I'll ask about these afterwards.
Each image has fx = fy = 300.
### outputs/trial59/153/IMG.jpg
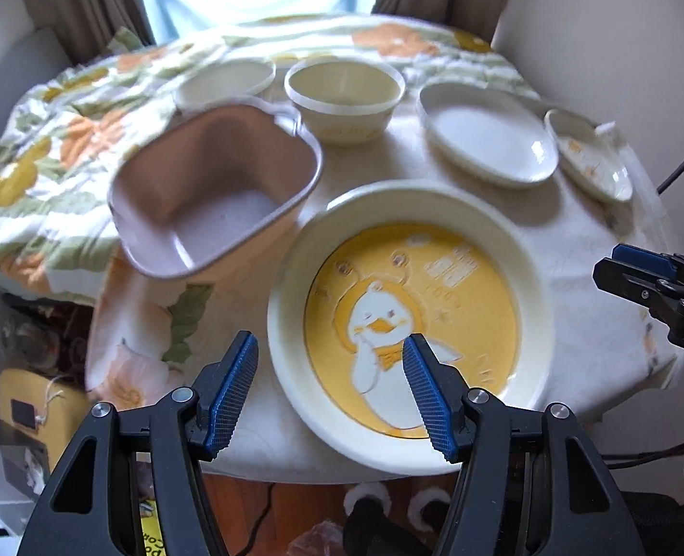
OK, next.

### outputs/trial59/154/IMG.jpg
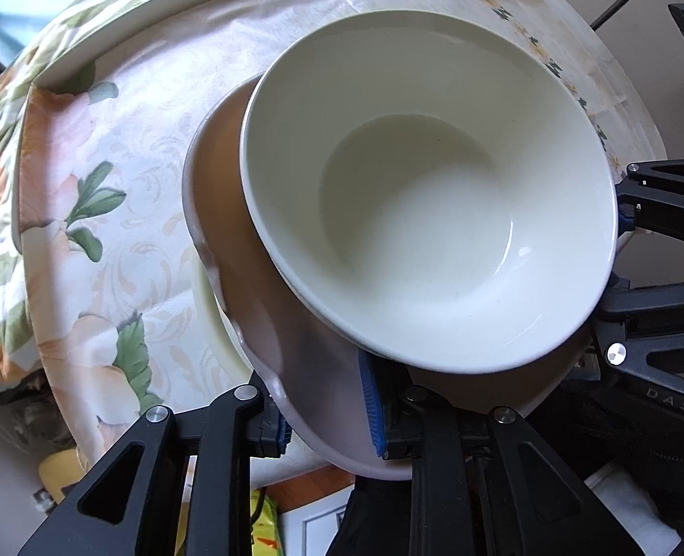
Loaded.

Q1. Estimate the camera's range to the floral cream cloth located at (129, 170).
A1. 14.9 centimetres

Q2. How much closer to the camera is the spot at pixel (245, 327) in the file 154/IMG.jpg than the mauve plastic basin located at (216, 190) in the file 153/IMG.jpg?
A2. 15.4 centimetres

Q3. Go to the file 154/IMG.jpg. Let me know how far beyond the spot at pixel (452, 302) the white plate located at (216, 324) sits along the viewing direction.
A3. 2.4 centimetres

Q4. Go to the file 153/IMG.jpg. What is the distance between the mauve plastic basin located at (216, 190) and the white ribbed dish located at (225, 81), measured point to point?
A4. 15.1 centimetres

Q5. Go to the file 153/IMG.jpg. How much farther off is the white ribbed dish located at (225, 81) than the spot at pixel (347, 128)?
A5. 3.7 centimetres

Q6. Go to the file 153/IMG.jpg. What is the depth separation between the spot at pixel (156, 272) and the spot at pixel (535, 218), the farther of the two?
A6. 10.2 centimetres

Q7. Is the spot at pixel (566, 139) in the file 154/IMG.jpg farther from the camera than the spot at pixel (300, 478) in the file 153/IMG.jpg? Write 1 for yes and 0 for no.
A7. 0

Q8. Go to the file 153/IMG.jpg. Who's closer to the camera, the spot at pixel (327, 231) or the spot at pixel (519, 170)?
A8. the spot at pixel (327, 231)

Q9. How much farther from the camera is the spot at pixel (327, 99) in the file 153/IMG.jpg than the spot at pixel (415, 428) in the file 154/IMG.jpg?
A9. 19.8 centimetres

